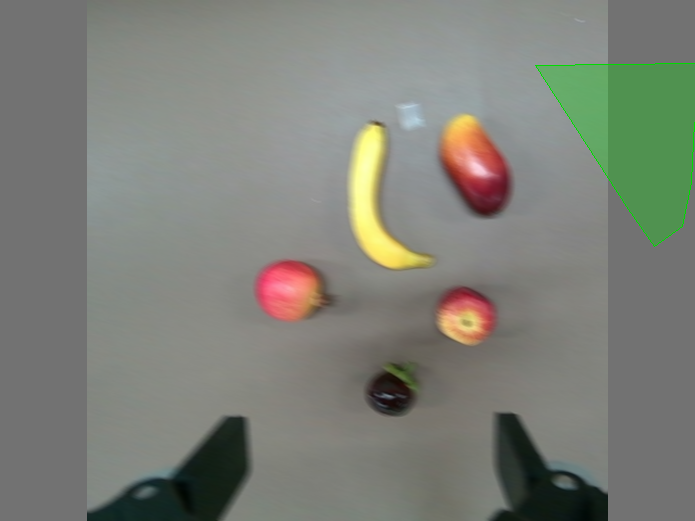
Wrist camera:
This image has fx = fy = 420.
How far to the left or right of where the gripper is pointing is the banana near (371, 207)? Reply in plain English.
Close to 27 mm left.
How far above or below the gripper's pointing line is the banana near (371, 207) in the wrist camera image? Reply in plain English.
Go 102 mm up.
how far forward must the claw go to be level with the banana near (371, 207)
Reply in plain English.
374 mm from the fingertips.
